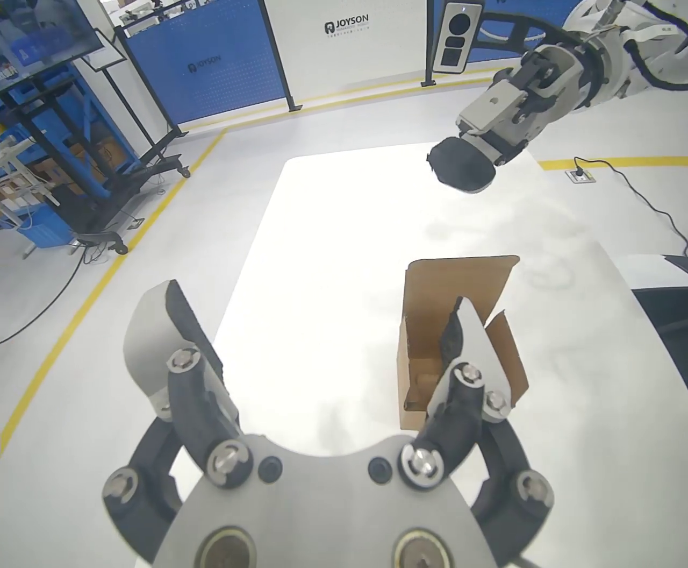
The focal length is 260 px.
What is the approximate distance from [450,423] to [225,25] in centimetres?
356.6

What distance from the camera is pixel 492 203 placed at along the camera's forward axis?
1.557 feet

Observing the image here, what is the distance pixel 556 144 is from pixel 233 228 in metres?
2.166

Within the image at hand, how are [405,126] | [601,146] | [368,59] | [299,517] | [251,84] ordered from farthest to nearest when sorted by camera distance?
1. [251,84]
2. [368,59]
3. [405,126]
4. [601,146]
5. [299,517]

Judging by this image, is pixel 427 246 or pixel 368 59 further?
pixel 368 59

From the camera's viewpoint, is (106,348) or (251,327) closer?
(251,327)

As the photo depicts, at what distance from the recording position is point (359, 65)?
2.503 metres

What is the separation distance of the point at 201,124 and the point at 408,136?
2.686m

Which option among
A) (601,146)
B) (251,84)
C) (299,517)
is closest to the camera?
(299,517)

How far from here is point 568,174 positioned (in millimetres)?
1372

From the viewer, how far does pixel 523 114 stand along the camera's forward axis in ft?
0.596

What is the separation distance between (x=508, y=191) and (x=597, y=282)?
234 mm

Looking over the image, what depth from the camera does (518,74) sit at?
0.176 m

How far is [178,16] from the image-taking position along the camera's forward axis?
224.0 centimetres

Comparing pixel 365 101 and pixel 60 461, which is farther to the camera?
pixel 365 101

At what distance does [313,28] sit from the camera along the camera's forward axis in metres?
2.282

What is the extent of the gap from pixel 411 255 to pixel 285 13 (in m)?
3.099

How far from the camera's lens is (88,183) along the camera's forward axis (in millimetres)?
1914

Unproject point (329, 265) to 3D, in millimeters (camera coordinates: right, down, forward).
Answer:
(2, -41, 446)

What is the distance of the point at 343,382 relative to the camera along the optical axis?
322 mm

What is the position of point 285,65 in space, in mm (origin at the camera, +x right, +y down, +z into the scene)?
(-454, -2323, 2566)

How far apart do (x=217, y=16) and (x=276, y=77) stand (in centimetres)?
71.9

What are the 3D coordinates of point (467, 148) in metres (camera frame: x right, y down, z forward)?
(0.112, -0.114, 0.202)
